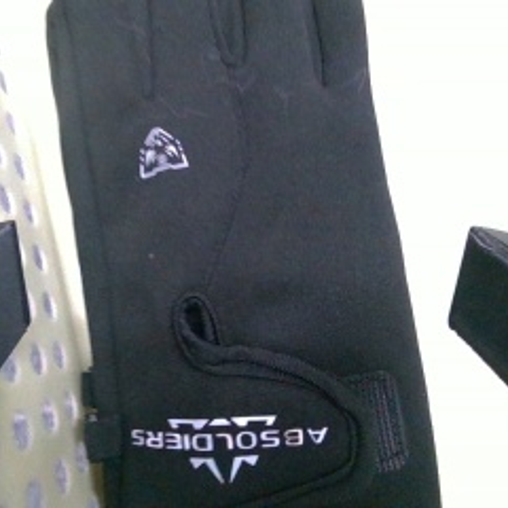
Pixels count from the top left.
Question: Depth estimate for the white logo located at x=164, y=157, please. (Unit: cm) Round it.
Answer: 13

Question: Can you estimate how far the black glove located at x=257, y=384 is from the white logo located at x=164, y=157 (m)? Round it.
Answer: 0.07

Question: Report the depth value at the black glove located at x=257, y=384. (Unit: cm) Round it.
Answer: 11

